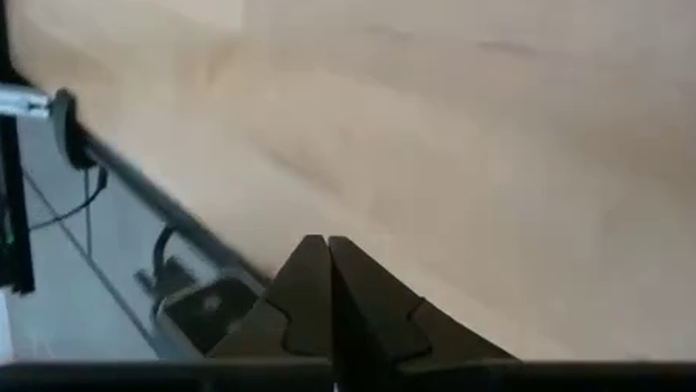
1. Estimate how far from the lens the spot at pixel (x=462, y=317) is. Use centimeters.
16.7
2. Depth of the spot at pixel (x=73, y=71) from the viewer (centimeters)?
34.4
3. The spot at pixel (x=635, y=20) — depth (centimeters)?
11.6
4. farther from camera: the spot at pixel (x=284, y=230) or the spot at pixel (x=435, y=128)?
spot at pixel (x=284, y=230)
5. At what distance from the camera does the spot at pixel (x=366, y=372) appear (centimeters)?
7.5
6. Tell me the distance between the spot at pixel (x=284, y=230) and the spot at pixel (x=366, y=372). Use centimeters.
14.7
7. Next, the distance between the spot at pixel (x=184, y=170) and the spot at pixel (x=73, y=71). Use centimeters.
16.0
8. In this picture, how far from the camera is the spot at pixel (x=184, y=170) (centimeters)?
26.5
